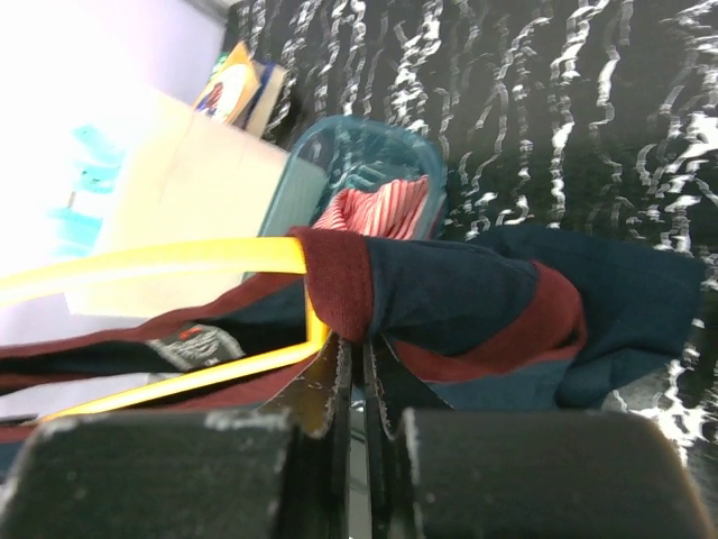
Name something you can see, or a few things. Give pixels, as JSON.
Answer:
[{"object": "yellow bar", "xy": [146, 261]}, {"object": "maroon-edged strap", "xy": [471, 286]}]

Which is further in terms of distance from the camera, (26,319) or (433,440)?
(26,319)

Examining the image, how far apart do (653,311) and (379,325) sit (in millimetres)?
357

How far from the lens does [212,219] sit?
56.6 centimetres

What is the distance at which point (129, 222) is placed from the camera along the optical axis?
49.4 centimetres

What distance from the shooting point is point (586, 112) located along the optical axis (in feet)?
1.506

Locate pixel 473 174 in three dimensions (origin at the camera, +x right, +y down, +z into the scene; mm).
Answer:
(133, -120, 528)

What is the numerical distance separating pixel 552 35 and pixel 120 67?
0.736 metres

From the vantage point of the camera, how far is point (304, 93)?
0.738 metres

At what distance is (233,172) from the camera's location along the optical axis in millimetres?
562

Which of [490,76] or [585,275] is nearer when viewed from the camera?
[585,275]

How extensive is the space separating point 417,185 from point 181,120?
0.909 ft

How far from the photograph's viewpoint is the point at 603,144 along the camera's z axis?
44.5 centimetres

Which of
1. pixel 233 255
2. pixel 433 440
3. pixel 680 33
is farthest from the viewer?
pixel 680 33

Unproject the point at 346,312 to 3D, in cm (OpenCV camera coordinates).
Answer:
(-0.5, 1.1, 12.8)

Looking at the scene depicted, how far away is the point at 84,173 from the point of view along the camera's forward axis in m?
0.498

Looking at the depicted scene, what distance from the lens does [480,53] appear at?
545mm

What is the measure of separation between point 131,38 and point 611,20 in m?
0.795
